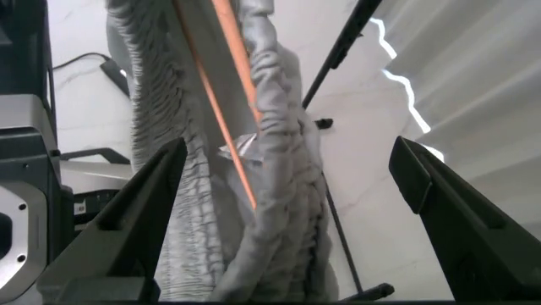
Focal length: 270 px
Prompt: Which is closer to the camera if you compare the point at <385, 157> and the point at <105, 135>?
Response: the point at <105, 135>

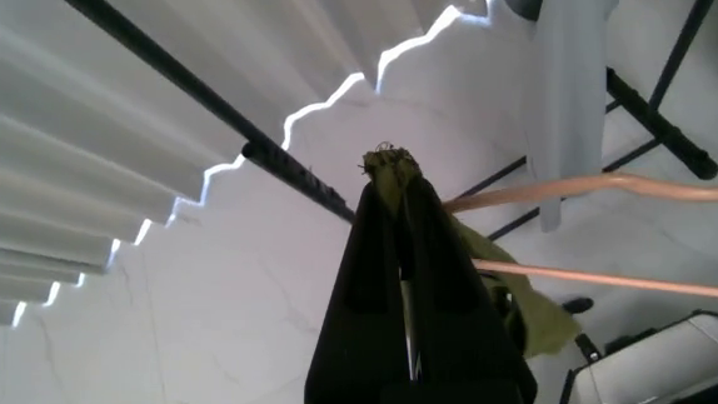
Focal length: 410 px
Prompt: Which is closer to the camera if you compare the point at <275, 375> and the point at <49, 308>?
Response: the point at <275, 375>

